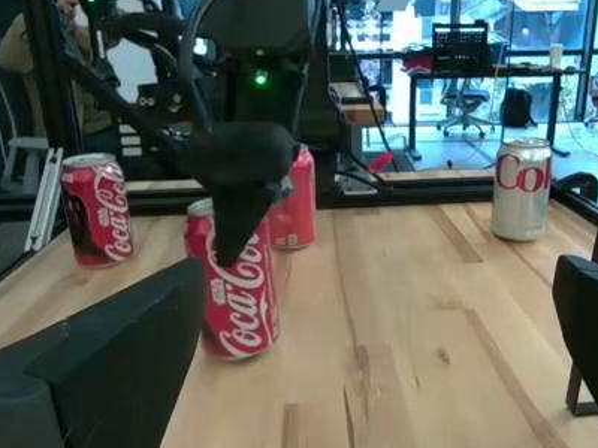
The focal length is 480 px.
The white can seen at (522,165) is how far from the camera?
59.3 cm

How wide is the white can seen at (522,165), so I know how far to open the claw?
6.5 cm

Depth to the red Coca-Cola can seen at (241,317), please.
38.6 cm

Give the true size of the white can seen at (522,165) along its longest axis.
13.0 cm

